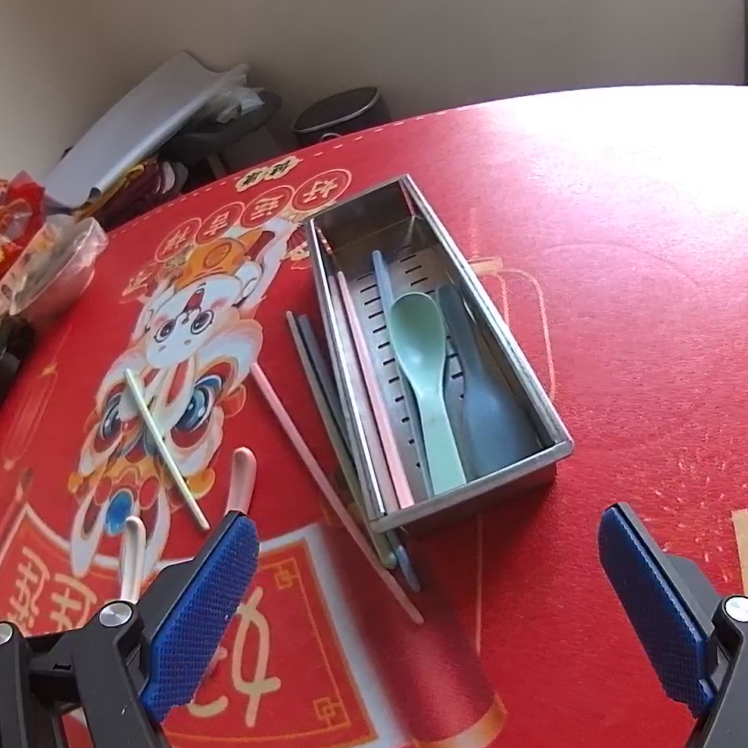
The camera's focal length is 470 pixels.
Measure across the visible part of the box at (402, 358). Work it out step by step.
True size ≈ 9.6 cm
Edges: (337, 387), (500, 317)
Size in pixels = √((500 − 337)² + (387 − 317)²) = 177 px
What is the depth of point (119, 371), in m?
0.407
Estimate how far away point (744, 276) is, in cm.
26.4
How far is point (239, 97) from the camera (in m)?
0.905
